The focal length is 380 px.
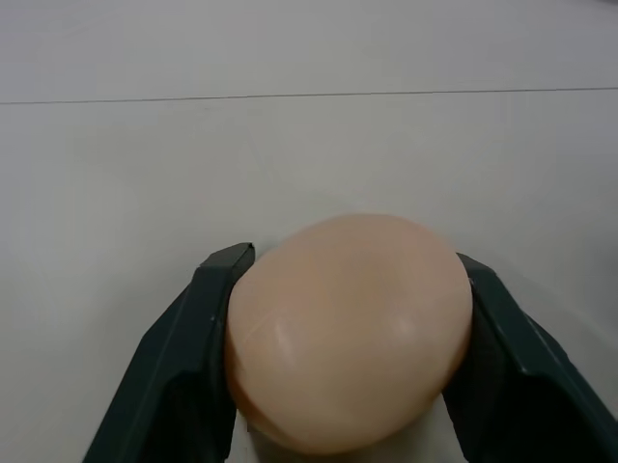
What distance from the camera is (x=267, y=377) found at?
61mm

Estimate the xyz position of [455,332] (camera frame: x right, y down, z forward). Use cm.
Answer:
(2.5, 1.7, 6.5)

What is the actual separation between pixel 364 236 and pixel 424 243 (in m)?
0.012

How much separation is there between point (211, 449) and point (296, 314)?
2.6 centimetres

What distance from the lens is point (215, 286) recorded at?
0.070m

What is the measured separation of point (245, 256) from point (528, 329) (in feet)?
0.188

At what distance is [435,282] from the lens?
0.068 metres

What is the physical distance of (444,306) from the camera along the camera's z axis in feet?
0.215

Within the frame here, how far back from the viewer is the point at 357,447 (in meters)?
0.062

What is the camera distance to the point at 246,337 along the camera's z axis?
2.51 inches

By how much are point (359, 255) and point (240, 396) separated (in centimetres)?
3.2

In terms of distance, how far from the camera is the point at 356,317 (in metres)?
0.062

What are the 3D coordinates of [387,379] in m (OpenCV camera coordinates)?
(0.012, 0.023, 0.060)

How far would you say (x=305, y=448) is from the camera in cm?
6.2

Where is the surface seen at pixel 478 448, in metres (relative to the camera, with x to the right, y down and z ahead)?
(0.029, 0.037, 0.064)

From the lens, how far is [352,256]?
0.230ft
